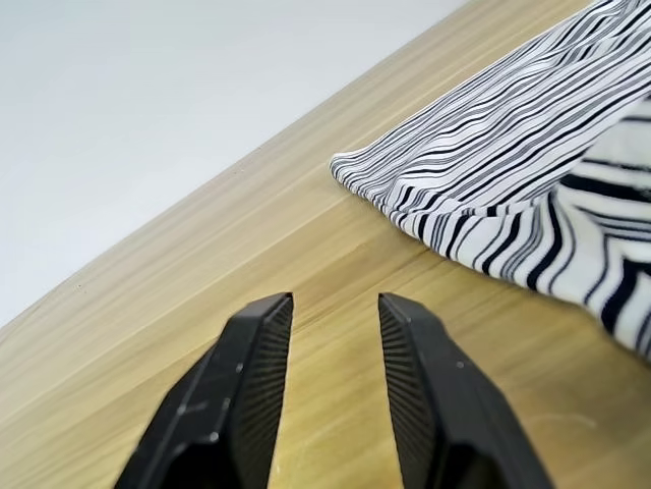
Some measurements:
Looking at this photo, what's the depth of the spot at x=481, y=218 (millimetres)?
The depth of the spot at x=481, y=218 is 148 mm.
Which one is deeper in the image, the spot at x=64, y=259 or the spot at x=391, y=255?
In this photo, of the spot at x=391, y=255 and the spot at x=64, y=259, the more distant one is the spot at x=64, y=259.
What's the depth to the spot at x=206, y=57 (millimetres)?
The distance from the camera to the spot at x=206, y=57 is 477 mm.
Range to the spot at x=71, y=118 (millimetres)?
The camera depth at the spot at x=71, y=118 is 460 mm.
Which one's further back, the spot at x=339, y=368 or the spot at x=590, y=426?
When the spot at x=339, y=368 and the spot at x=590, y=426 are compared by camera distance, the farther is the spot at x=339, y=368.
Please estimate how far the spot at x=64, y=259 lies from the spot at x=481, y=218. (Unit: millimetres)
distance from the spot at x=64, y=259 to the spot at x=481, y=218 is roughly 669 mm
